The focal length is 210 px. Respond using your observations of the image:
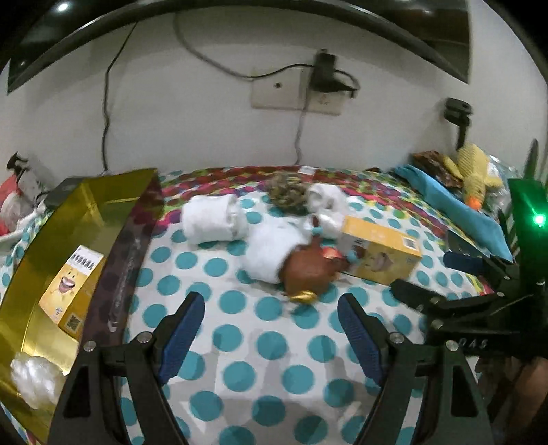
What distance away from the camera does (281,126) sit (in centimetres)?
35.0

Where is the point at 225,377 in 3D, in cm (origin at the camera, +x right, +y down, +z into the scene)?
(-3.3, 10.3, 12.6)

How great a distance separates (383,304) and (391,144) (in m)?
0.40

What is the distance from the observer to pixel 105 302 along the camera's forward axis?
115 mm

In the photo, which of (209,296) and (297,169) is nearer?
(209,296)

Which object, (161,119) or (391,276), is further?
(161,119)

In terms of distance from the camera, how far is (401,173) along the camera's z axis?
413 millimetres

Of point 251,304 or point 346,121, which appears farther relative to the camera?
point 346,121

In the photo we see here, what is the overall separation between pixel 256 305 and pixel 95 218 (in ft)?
0.91

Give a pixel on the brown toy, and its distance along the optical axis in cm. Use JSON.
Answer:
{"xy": [308, 270], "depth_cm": 16.6}

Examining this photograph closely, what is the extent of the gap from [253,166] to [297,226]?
0.19 meters

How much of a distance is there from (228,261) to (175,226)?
91mm

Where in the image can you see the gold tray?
(86, 205)

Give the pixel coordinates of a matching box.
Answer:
(74, 288)

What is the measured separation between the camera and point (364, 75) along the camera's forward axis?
0.943 ft

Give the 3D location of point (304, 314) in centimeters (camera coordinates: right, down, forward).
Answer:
(3.0, 6.8, 17.2)

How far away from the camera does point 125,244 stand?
0.523ft

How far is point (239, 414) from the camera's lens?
0.10m

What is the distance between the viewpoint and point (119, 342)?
0.403 feet

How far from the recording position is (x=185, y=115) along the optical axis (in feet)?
1.00
